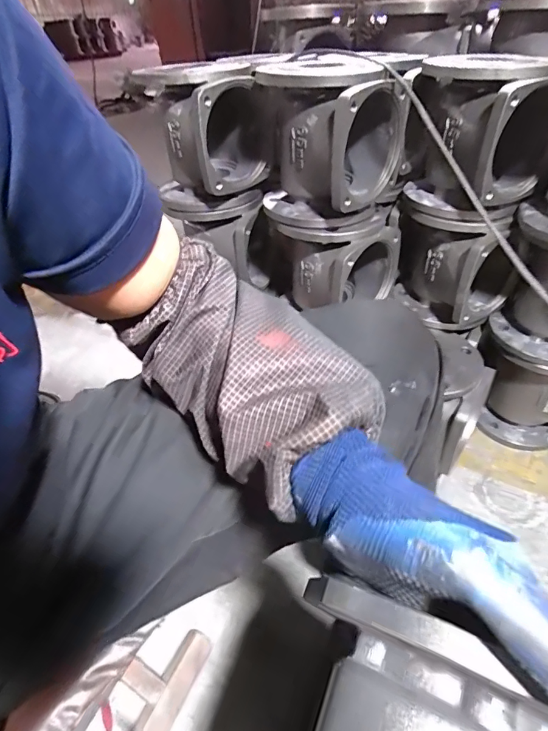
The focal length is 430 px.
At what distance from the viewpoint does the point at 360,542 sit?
21.3 centimetres

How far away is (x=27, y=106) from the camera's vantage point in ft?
0.556

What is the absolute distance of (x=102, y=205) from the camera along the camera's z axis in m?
0.219

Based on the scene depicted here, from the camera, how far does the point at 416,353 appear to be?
31.6 centimetres

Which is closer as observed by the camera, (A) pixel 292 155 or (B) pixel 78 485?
(B) pixel 78 485

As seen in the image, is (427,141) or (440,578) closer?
(440,578)

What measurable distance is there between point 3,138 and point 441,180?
0.660 m

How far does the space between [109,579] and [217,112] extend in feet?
2.096

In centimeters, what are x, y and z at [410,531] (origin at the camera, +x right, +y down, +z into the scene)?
(6.0, 7.3, 19.2)

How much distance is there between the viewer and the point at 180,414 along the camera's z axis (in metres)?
0.333

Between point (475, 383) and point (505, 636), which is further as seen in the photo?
point (475, 383)

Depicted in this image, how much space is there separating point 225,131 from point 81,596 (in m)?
0.649

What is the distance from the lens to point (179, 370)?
293mm

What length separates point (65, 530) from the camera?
0.325 meters

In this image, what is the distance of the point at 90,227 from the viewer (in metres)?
0.219

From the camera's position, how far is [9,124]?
6.52 inches

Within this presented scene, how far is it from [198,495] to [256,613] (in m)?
0.381

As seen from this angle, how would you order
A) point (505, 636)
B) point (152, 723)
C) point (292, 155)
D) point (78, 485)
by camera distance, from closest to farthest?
point (505, 636) < point (78, 485) < point (152, 723) < point (292, 155)

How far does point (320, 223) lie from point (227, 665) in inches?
24.02

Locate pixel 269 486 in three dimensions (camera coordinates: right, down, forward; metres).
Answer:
(-0.003, 0.065, 0.237)

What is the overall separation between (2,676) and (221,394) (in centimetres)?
22.1

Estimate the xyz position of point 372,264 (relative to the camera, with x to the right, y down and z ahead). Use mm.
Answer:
(172, -177, 737)

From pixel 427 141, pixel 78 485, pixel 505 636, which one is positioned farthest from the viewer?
pixel 427 141
